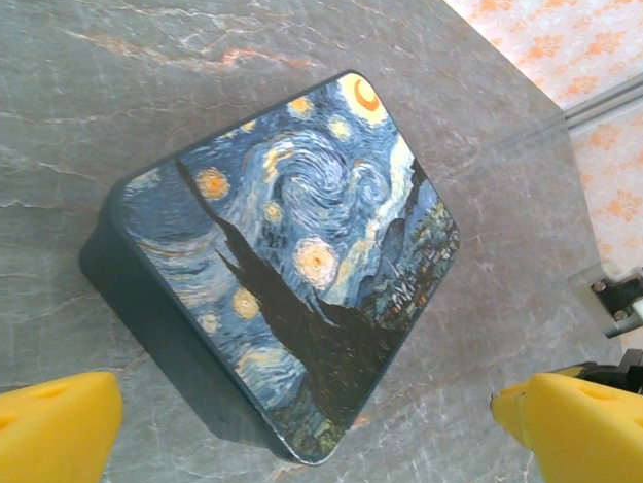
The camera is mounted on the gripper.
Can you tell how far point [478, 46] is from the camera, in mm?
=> 574
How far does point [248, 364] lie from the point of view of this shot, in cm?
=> 14.4
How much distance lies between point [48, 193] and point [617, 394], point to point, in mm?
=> 219
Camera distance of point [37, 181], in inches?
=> 7.2
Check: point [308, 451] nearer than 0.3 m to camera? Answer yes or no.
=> yes
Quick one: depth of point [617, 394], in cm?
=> 7.9
